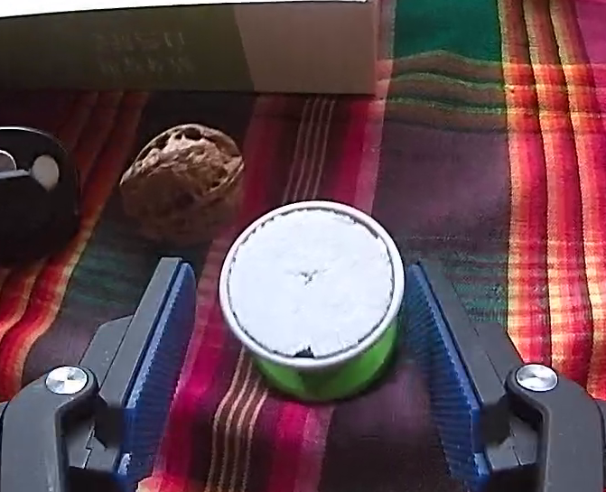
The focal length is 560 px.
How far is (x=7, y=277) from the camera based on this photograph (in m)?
0.15

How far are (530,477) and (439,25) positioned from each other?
5.90 inches

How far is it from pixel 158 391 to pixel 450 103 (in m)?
0.12

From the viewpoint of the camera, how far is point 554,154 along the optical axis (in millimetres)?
144

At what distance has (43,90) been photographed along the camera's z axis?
7.15 inches

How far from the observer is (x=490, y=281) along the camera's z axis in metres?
0.13

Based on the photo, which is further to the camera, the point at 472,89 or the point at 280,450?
the point at 472,89

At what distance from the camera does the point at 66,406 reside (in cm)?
7.6

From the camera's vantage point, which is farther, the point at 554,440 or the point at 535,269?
the point at 535,269

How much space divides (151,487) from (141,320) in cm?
4.6

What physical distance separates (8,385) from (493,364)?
0.380ft

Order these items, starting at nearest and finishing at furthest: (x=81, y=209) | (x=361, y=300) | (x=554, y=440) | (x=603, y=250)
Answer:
(x=554, y=440)
(x=361, y=300)
(x=603, y=250)
(x=81, y=209)

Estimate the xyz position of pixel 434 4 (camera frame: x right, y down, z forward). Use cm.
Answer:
(4.7, -8.4, 17.9)

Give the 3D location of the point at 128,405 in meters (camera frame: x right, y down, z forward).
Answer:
(-0.026, 0.025, 0.080)

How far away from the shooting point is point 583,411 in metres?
0.07

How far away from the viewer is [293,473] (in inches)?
4.52

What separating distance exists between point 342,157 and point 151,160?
5.3cm

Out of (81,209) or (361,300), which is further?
(81,209)

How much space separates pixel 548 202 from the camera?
138mm

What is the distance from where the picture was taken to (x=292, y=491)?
113mm

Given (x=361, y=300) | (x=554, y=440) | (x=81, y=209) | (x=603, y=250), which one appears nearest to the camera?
(x=554, y=440)

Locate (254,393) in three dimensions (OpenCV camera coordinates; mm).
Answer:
(-11, 34, 124)
